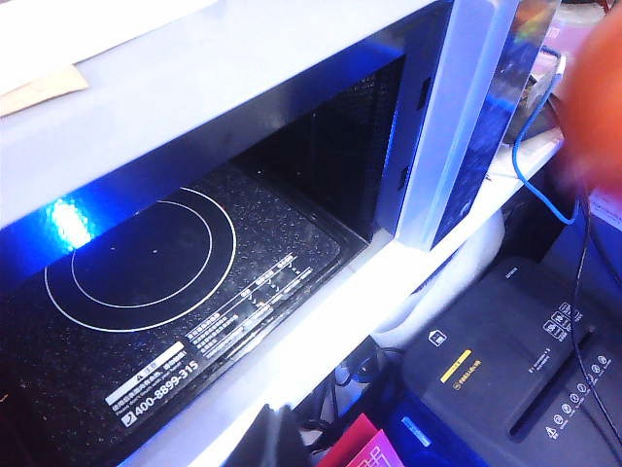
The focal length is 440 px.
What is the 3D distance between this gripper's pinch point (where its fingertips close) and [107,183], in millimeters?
96

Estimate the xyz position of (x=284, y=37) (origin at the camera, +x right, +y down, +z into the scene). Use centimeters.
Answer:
(-1.5, -8.5, 19.2)

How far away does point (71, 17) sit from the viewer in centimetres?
18.6

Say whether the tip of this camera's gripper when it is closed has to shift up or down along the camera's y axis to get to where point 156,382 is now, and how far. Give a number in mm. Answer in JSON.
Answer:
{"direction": "down", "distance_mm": 69}

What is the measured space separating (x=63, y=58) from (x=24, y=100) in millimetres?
26

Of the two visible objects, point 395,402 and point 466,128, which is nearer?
point 466,128

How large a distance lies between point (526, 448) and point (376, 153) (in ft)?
1.35

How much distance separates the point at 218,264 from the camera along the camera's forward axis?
15.07 inches

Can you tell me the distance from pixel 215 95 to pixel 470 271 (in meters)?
0.57

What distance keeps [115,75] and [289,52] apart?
2.73 inches

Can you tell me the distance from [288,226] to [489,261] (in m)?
0.41

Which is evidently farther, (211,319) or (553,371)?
(553,371)

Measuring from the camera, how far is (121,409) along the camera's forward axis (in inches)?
12.10

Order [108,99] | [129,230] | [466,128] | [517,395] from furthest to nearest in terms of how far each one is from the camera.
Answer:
[517,395] → [129,230] → [466,128] → [108,99]

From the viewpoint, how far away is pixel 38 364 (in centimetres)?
32.0

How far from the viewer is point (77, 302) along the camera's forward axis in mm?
353

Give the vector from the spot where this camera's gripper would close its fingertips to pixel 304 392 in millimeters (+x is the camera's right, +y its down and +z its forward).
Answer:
(-3, 97, 282)

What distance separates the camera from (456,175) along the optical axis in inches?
13.40

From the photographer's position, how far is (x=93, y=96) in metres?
0.16

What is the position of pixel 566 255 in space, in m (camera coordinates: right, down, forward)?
(0.373, 0.032, 0.670)

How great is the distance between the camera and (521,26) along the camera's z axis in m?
0.27

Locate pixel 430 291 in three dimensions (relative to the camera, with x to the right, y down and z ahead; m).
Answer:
(0.150, 0.077, 0.599)

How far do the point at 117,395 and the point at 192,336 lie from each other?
64 millimetres

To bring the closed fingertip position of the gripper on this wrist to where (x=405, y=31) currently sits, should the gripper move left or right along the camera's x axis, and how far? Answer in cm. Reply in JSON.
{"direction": "right", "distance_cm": 5.5}

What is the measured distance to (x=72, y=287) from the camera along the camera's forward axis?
0.36 meters

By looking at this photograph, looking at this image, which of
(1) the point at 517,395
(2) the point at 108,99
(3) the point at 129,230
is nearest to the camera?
(2) the point at 108,99

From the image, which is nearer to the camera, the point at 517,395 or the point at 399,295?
the point at 399,295
